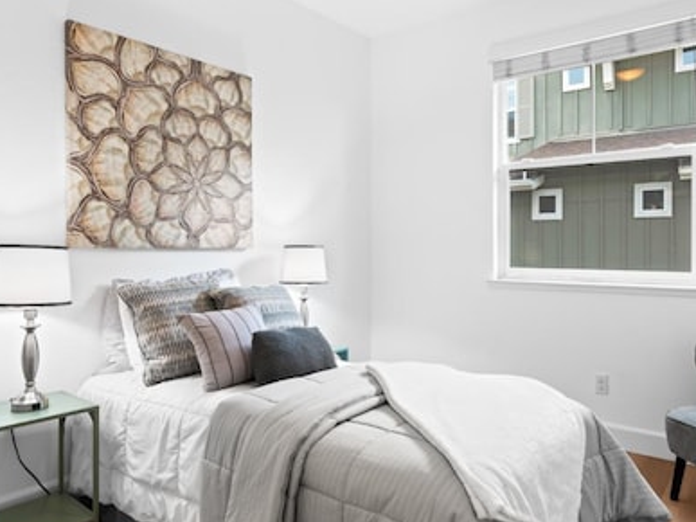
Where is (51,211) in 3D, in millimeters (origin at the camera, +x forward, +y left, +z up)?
(2725, 1284, 220)

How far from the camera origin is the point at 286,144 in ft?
12.4

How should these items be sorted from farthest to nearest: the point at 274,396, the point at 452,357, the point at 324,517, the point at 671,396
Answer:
the point at 452,357 → the point at 671,396 → the point at 274,396 → the point at 324,517

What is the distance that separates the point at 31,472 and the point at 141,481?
2.13 ft

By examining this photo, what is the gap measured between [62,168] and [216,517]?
1681mm

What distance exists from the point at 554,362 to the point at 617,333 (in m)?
0.42

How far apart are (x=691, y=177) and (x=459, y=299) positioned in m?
1.60

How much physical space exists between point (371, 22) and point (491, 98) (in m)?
1.04

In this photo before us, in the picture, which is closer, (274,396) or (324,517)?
(324,517)

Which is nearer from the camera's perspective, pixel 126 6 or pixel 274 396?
pixel 274 396

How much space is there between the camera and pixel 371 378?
2.28 metres

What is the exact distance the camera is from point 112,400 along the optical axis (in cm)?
257

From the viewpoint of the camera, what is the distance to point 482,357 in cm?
390

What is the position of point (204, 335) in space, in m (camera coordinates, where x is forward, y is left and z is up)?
(2.51, 0.58, -0.30)

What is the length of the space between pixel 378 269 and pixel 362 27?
1745mm

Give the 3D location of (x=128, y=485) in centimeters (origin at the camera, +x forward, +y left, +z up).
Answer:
(245, 84, -86)

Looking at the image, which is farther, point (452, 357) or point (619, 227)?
point (452, 357)

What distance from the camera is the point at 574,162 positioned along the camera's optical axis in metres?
3.55

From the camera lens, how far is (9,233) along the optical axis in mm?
2598

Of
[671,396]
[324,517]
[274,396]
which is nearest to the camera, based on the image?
[324,517]

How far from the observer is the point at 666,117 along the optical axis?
3.23m

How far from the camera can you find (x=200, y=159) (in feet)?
10.7

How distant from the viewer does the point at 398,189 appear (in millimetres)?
4317
